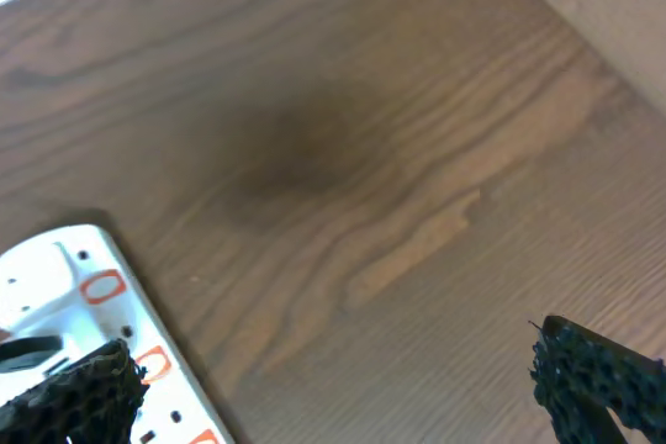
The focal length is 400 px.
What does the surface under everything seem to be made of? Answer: Wood, or a wood-look material
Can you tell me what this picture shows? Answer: A brown wood-grained surface seen from above, with part of a white object with orange-red markings at the lower left and two dark, textured gripper fingers at the bottom edge.
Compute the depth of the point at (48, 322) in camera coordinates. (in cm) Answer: Approximately 21.9 cm
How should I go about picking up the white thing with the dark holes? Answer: Grip it gently by its outer edges and lift it slowly, keeping it level.
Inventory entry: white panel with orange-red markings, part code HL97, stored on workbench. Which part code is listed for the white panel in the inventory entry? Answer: HL97
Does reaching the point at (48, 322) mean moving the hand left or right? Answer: Left
